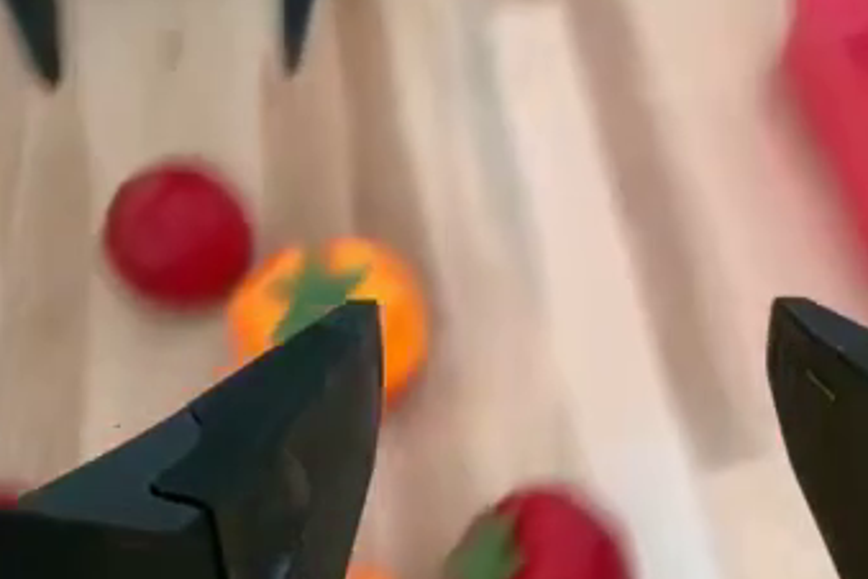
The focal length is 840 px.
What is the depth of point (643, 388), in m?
0.376
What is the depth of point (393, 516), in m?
0.353
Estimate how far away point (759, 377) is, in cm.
37.7
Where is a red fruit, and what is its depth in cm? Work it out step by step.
Pixel: (177, 226)
Opposite edges: (129, 283), (227, 185)
Size in the image = sqrt((227 - 129)^2 + (283 - 185)^2) = 139 px
True size ≈ 6.0 cm
Distance = focal length * true size / size in the image = 840 * 6.0 / 139 = 36.3 cm
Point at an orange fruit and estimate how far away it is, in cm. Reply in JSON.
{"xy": [303, 283], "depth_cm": 33.8}
